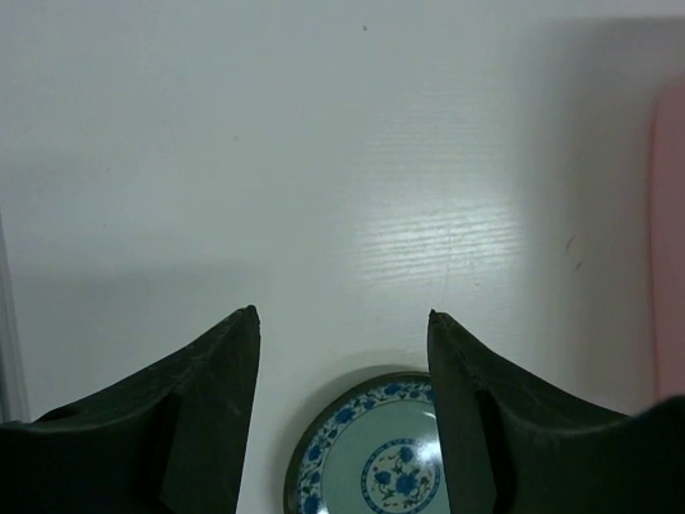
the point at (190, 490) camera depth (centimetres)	9.0
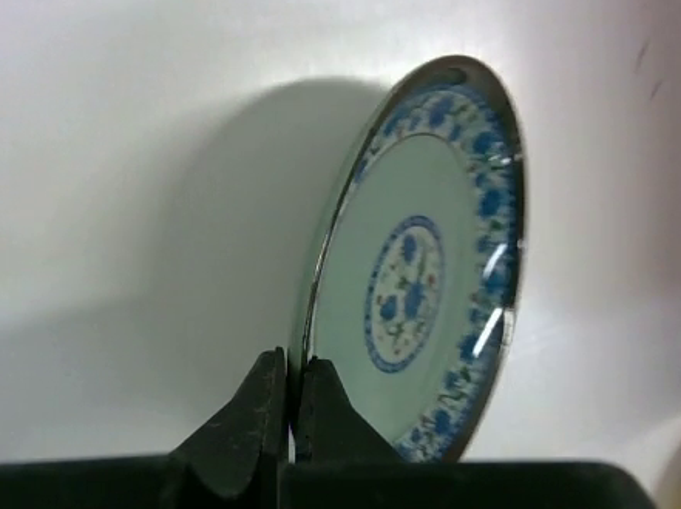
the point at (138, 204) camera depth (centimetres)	19.5
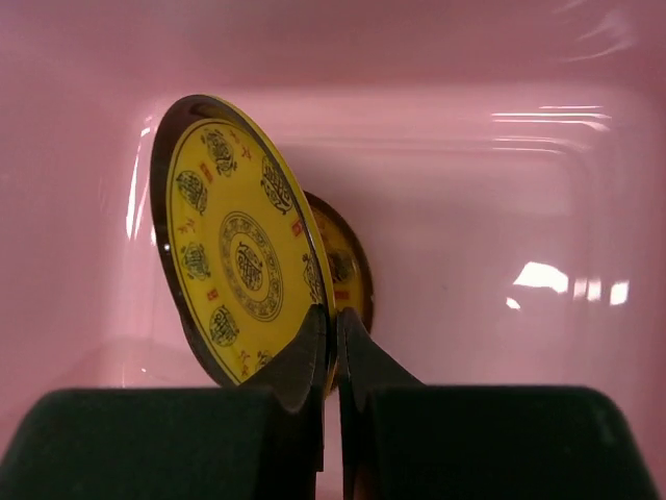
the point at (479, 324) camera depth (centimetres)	24.3
